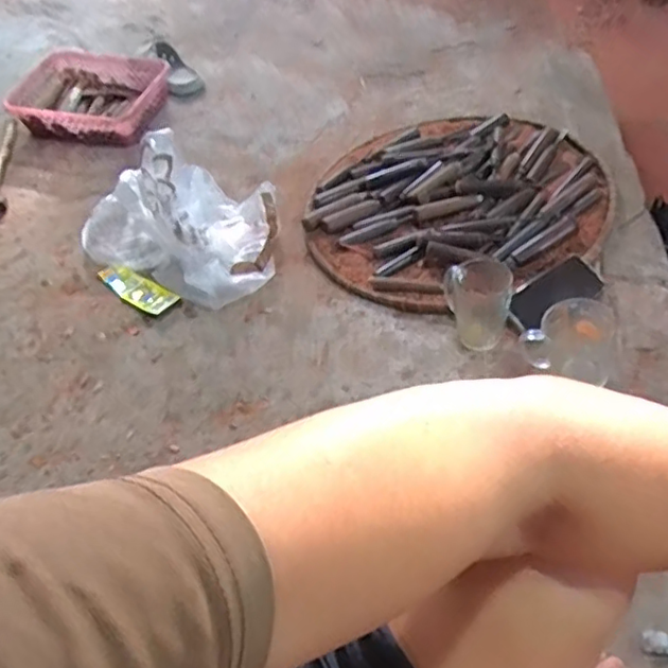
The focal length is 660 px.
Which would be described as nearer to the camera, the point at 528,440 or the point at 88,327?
the point at 528,440

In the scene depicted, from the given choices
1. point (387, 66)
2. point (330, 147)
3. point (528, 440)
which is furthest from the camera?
point (387, 66)

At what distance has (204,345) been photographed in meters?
0.977

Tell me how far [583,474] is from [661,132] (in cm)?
124.9

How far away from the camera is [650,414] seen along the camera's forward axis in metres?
0.278

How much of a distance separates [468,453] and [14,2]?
194.4 cm

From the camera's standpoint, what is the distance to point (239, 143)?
51.67 inches

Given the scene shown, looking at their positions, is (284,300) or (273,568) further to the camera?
(284,300)

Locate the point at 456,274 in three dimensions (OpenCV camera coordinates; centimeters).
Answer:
(16.8, -8.2, 90.0)

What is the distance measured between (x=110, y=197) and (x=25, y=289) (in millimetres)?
208

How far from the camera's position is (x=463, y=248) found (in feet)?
3.374

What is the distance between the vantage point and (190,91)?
1.402 m

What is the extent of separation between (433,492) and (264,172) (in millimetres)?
1101

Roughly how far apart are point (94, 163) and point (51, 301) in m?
0.387

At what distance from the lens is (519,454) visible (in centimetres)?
24.0

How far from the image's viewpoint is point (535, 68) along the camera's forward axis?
52.26 inches

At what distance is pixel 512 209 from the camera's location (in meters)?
1.067

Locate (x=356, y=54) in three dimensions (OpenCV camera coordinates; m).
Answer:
(0.052, -0.641, 1.510)

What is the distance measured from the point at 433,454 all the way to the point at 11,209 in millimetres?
1202

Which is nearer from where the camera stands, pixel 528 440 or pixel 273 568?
pixel 273 568

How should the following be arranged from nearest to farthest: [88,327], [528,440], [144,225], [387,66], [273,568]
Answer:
[273,568] < [528,440] < [88,327] < [144,225] < [387,66]

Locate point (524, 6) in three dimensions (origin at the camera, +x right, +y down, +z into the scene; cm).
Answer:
(46.4, -79.7, 160.4)

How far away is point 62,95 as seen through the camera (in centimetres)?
139.5
